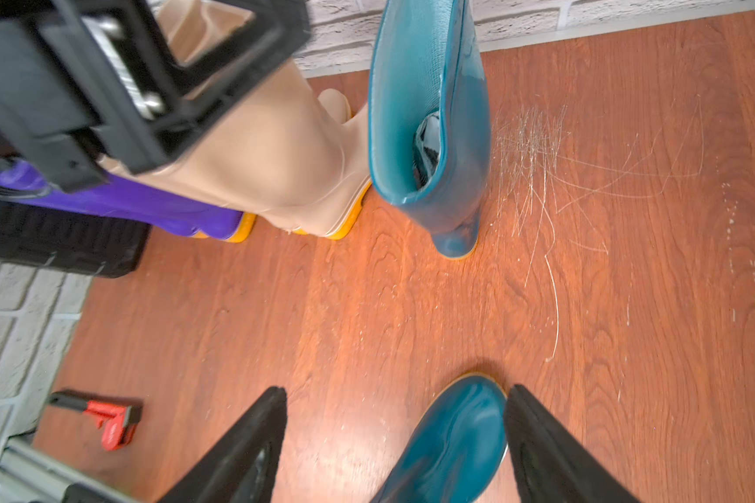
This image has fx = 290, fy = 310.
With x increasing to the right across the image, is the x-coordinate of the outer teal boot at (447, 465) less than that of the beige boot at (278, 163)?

no

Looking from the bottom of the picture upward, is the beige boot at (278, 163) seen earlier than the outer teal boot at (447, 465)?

no

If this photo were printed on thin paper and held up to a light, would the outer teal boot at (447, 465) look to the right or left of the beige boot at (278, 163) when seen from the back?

left

